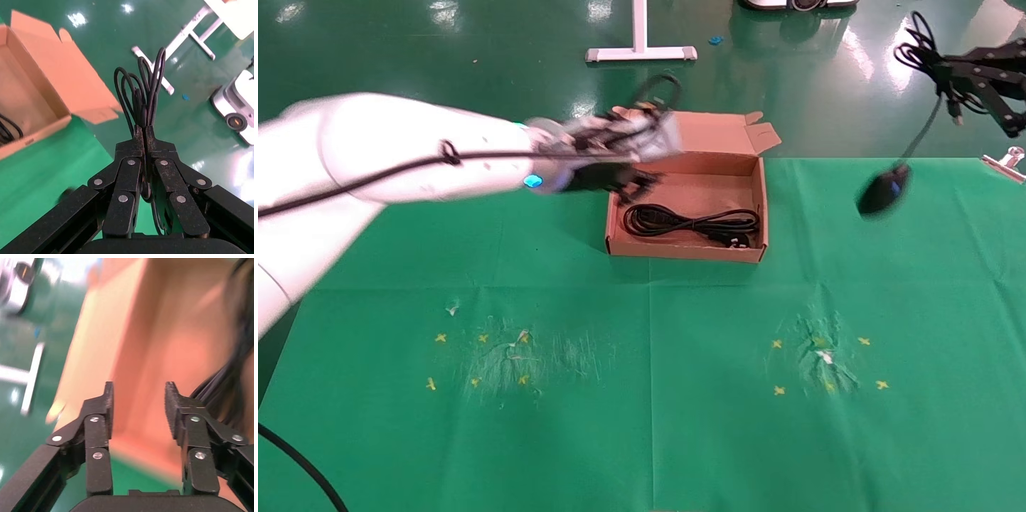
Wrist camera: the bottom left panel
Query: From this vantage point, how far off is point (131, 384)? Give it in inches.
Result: The camera is 11.6 inches from point (131, 384).
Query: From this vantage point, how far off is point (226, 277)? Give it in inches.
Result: The camera is 10.4 inches from point (226, 277).
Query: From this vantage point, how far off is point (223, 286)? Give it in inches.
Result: The camera is 10.4 inches from point (223, 286).
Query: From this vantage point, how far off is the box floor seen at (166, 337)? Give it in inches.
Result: The camera is 11.7 inches from the box floor seen at (166, 337).
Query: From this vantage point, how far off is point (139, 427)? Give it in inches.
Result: The camera is 11.7 inches from point (139, 427).
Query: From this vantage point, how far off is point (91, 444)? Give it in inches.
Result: The camera is 3.9 inches from point (91, 444).
